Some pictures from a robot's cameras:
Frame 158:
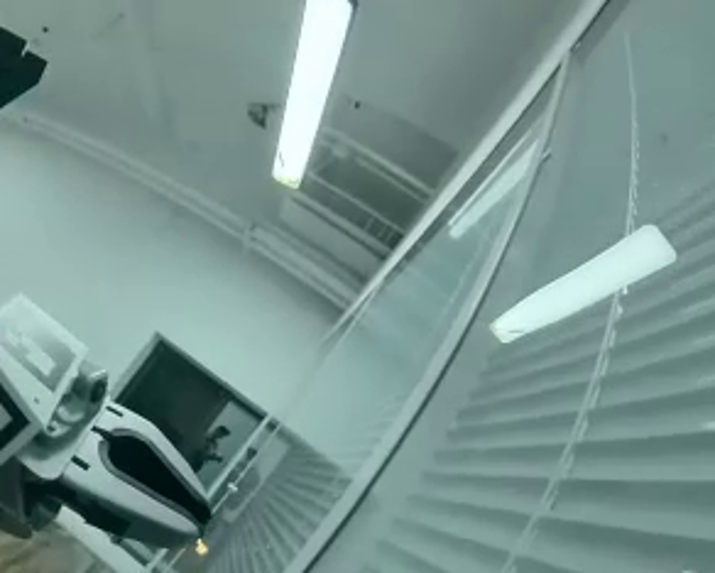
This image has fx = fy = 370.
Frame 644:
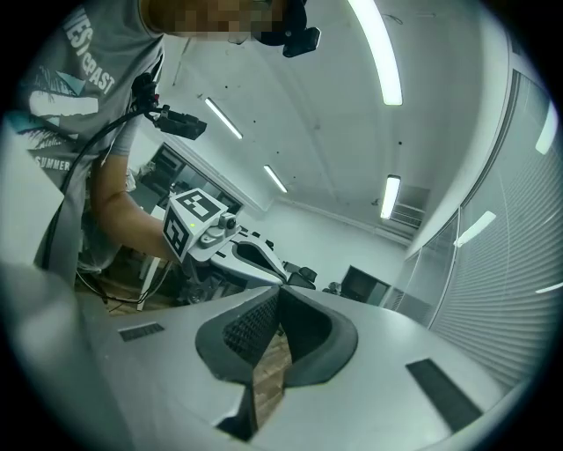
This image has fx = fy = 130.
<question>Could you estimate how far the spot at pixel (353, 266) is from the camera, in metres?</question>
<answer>The spot at pixel (353, 266) sits about 3.42 meters away.</answer>
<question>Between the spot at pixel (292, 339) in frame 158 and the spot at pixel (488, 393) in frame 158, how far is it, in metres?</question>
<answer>Close to 2.99 meters.</answer>
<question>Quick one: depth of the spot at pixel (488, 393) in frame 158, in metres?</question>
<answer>0.36 meters, roughly.</answer>
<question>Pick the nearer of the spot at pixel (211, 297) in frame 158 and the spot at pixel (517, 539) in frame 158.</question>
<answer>The spot at pixel (517, 539) in frame 158, I think.</answer>
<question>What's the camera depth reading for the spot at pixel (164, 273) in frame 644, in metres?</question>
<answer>1.31 meters.</answer>
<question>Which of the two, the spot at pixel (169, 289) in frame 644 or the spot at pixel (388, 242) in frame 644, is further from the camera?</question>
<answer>My answer is the spot at pixel (388, 242) in frame 644.</answer>
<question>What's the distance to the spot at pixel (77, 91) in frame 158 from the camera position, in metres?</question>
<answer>Roughly 3.19 meters.</answer>
